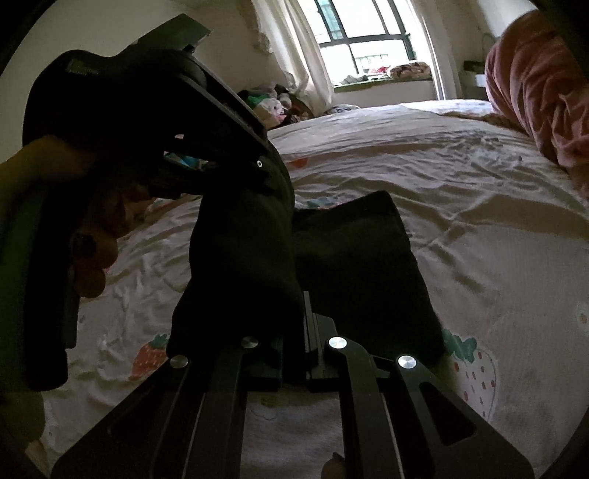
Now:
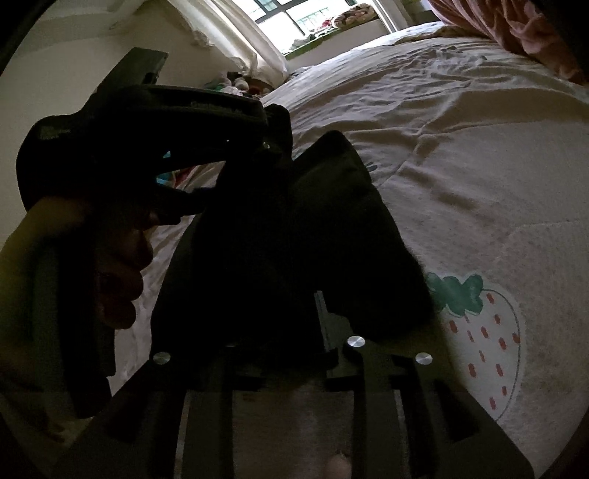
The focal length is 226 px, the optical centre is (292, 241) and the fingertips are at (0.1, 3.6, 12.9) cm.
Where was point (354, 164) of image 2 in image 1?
[399, 230]
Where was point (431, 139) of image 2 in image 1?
[460, 227]
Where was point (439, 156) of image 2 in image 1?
[463, 242]
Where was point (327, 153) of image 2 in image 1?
[376, 210]
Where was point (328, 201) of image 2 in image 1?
[376, 254]
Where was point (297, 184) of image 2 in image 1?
[343, 227]
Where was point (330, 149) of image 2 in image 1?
[379, 207]
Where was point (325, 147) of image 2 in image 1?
[374, 203]
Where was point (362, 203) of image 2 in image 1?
[404, 266]
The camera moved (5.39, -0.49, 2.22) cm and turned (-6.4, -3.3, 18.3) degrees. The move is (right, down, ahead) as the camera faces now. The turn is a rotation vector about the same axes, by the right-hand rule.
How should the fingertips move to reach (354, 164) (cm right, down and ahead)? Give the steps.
In image 1: (399, 230)
Lens distortion: too large to triangulate
Depth ≈ 17.7 cm
Right of the camera ≈ 5.2 cm
Down from the camera ≈ -6.5 cm
Offset = (right, down, depth) − fingertips = (5.2, -6.5, 17.7) − (0.1, 3.6, 12.9) = (5.1, -10.1, 4.8) cm
Would the fingertips close on that exact spot? no
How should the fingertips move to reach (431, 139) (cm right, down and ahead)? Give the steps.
In image 1: (460, 227)
Lens distortion: too large to triangulate
Depth ≈ 16.0 cm
Right of the camera ≈ 12.5 cm
Down from the camera ≈ -9.2 cm
Offset = (right, down, depth) − fingertips = (12.5, -9.2, 16.0) − (0.1, 3.6, 12.9) = (12.4, -12.8, 3.1) cm
Would the fingertips close on that exact spot? no
